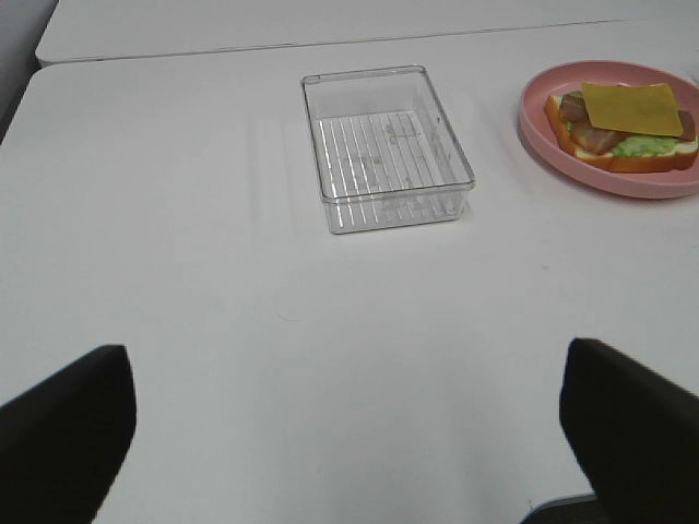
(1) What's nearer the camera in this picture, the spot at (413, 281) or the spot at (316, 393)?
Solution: Looks like the spot at (316, 393).
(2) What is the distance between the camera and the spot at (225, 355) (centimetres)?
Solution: Looks like 39.9 cm.
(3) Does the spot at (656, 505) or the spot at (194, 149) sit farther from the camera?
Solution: Probably the spot at (194, 149).
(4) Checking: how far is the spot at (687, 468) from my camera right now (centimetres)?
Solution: The camera is 8.2 cm from the spot at (687, 468).
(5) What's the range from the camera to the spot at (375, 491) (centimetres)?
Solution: 33.5 cm.
